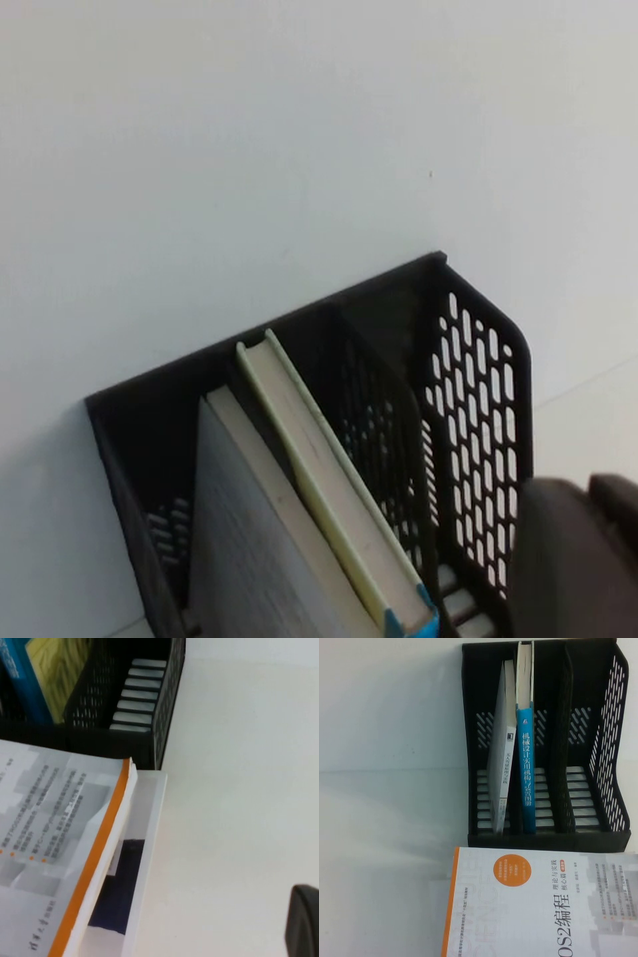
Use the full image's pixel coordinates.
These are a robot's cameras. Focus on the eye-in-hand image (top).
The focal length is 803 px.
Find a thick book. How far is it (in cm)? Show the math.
Pixel: (326, 484)
Endpoints: (304, 501), (356, 472)
Span in pixels = sqrt((356 - 304)**2 + (501 - 472)**2) = 60 px
Actual span ~ 3.2 cm
Distance from the camera = focal length * actual span / span in pixels = 803 * 3.2 / 60 = 42.8 cm
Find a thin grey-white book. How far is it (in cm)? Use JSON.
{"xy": [247, 537], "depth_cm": 47.4}
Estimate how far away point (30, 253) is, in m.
0.359
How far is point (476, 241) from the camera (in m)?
0.526
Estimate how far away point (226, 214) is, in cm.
40.2
